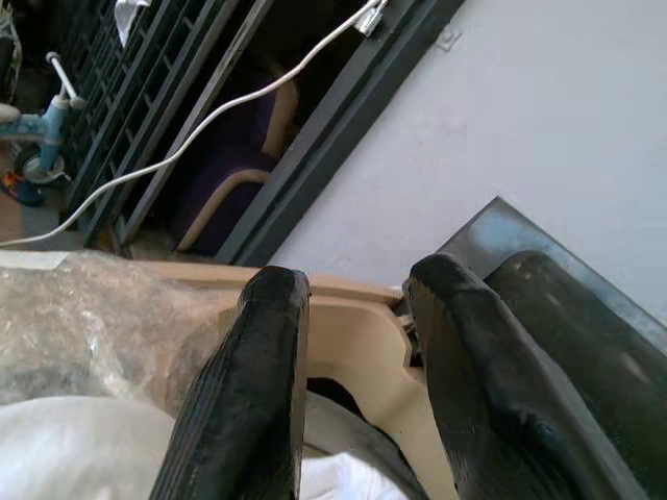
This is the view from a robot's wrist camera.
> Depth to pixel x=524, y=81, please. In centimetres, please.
About 55.9 cm.
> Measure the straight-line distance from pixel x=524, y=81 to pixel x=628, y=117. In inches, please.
Around 5.4 in.
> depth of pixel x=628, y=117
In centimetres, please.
47.5 cm or so.
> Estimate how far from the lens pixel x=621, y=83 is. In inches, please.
Pixel x=621, y=83 sits about 19.0 in away.
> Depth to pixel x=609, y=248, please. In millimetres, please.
I'd estimate 471 mm.
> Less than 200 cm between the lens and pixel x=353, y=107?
yes
